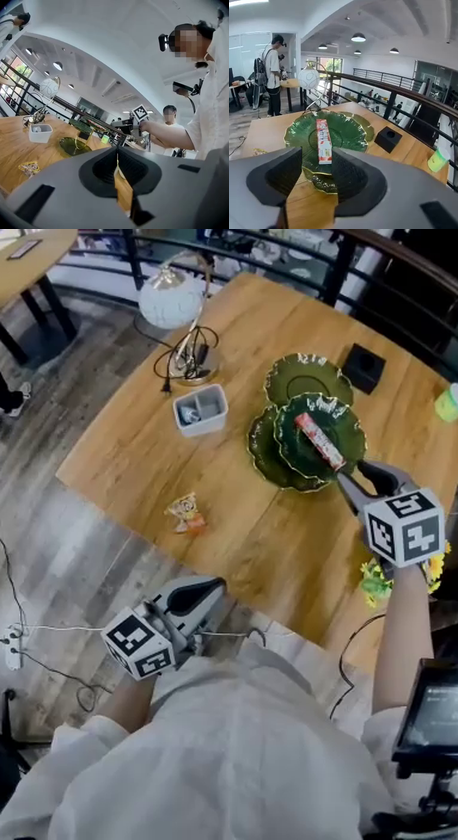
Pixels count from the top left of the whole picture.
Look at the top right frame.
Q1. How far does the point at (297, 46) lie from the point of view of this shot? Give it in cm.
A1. 257.9

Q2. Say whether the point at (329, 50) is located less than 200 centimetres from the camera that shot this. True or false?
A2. false

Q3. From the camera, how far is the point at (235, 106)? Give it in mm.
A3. 1648

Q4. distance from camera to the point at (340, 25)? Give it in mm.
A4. 3215

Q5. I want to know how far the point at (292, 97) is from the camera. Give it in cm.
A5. 287.2

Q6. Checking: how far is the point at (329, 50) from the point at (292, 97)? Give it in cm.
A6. 412.4

